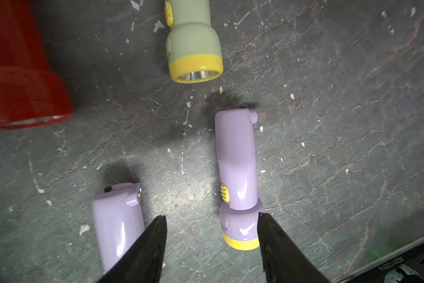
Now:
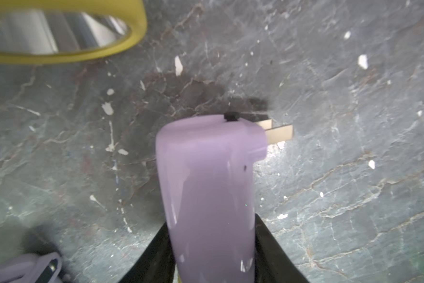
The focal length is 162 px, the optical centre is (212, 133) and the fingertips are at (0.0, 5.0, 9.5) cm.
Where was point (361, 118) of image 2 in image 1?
[295, 120]
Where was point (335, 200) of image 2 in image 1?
[288, 163]
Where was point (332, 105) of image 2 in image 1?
[282, 113]
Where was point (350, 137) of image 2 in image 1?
[291, 129]
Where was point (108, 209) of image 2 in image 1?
[175, 158]
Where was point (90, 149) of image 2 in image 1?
[175, 122]
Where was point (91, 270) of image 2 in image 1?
[154, 199]
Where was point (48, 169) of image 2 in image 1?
[152, 131]
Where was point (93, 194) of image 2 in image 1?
[170, 148]
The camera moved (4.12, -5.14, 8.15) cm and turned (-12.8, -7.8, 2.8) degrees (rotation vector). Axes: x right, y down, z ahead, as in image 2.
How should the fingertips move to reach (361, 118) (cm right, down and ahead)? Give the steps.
Match in image 1: (295, 120)
Lens distortion: small
Without the rotation = (295, 120) rotated by (12.8, 7.8, -2.8) degrees = (329, 74)
Disparity in y = 74 − 118 = -44 px
Pixels from centre = 74 − 133 = -59 px
Depth = (focal length × move down − pixels from centre × move ahead) / disparity = (162 × (-5.14) − (-59) × 8.15) / (-44) = (-832.68 − (-480.85)) / (-44) = -351.83 / (-44) = 8.0 cm
Right of the camera = (x − centre x) × depth / focal length = (361 − 212) × 8.0 / 162 = 7.4 cm
Down from the camera = (y − centre y) × depth / focal length = (118 − 133) × 8.0 / 162 = -0.7 cm
Offset = (right, down, depth) − fingertips = (7.4, -0.7, 8.0) − (0.0, 5.0, 9.5) = (7.4, -5.7, -1.5) cm
Between the fingers? no
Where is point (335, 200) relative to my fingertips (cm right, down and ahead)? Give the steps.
Match in image 1: (288, 163)
Lens distortion: small
Without the rotation = (288, 163) rotated by (12.8, 7.8, -2.8) degrees = (316, 123)
Disparity in y = 123 − 200 = -77 px
Pixels from centre = 123 − 133 = -10 px
Depth = (focal length × move down − pixels from centre × move ahead) / disparity = (162 × (-5.14) − (-10) × 8.15) / (-77) = (-832.68 − (-81.5)) / (-77) = -751.18 / (-77) = 9.8 cm
Right of the camera ≈ 7.5 cm
Down from the camera ≈ 3.8 cm
Offset = (right, down, depth) − fingertips = (7.5, 3.8, 9.8) − (0.0, 5.0, 9.5) = (7.5, -1.2, 0.3) cm
Between the fingers? no
